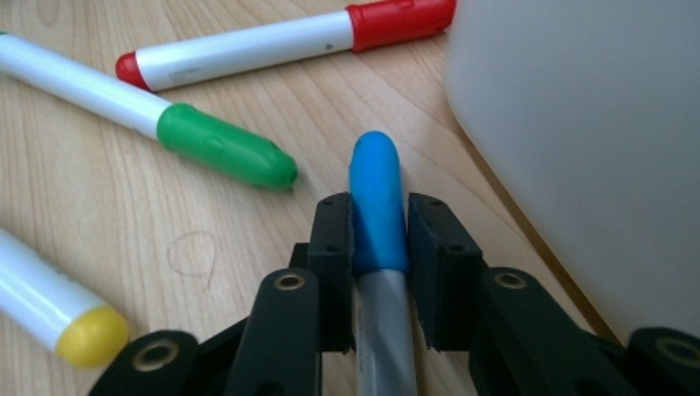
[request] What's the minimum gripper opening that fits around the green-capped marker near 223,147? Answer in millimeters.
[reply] 15 mm
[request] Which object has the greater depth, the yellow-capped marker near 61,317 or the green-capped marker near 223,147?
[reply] the green-capped marker
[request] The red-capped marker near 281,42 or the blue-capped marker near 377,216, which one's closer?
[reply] the blue-capped marker
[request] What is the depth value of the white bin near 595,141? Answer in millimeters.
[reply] 75 mm
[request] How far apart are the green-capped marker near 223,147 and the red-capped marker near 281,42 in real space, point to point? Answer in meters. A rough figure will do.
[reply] 0.05 m
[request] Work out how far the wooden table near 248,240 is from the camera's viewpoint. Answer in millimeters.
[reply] 113 mm
